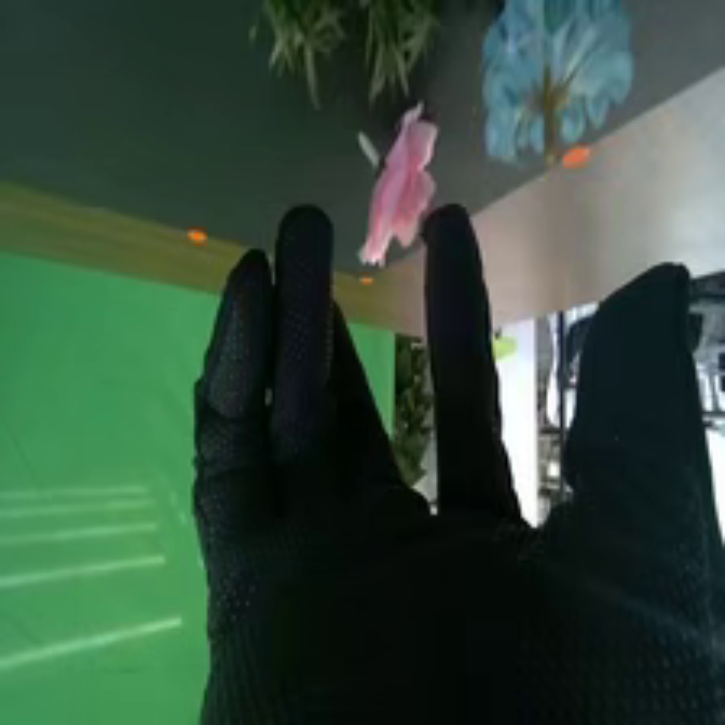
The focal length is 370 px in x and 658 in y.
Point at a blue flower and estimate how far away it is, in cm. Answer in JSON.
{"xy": [555, 69], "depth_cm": 10.5}
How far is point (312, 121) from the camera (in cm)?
16.9
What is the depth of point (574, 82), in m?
0.109
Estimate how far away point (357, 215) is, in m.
0.235
